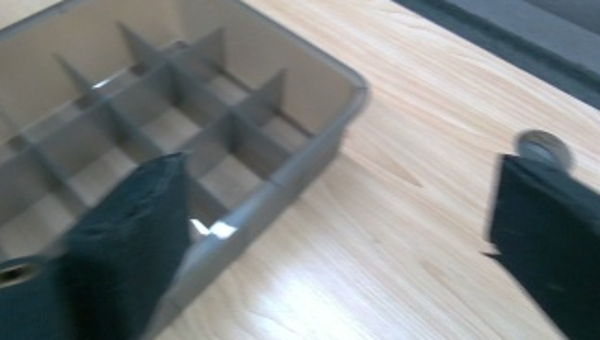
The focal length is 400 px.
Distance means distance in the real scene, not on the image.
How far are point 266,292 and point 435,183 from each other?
0.521 feet

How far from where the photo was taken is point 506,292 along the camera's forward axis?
0.28 m

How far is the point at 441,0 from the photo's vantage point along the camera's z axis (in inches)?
59.05

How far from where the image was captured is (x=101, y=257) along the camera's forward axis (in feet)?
0.21

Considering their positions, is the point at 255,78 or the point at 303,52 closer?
the point at 303,52

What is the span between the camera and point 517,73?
39.9 centimetres

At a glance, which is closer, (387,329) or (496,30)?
(387,329)

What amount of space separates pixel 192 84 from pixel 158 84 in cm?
2.9

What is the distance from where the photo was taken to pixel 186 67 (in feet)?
1.12

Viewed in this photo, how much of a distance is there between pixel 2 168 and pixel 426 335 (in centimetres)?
29.8

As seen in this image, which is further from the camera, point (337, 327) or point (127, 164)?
point (127, 164)

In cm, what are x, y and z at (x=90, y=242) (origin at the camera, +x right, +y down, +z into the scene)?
(-3.2, 1.1, 6.3)

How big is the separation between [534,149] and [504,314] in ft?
0.50

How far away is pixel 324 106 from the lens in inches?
12.43

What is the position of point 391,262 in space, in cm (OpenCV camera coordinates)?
(6.5, 6.6, 29.0)

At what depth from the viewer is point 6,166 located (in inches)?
10.49

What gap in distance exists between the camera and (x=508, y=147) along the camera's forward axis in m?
0.35
